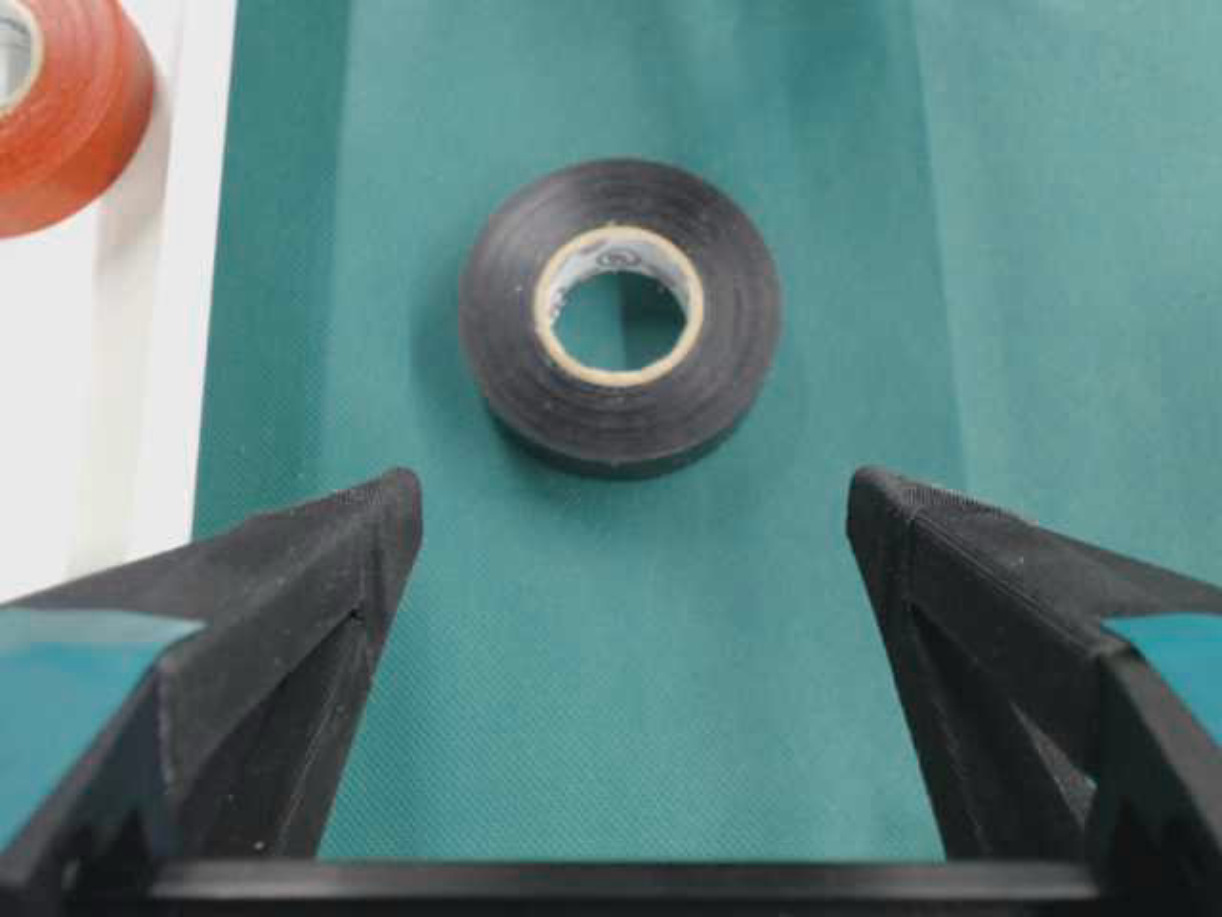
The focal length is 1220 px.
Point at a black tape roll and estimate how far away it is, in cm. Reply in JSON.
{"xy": [613, 214], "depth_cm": 26.7}
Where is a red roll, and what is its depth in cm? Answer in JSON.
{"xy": [69, 134], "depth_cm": 27.3}
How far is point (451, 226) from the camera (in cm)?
28.7
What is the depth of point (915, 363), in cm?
27.6
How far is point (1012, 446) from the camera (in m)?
0.27
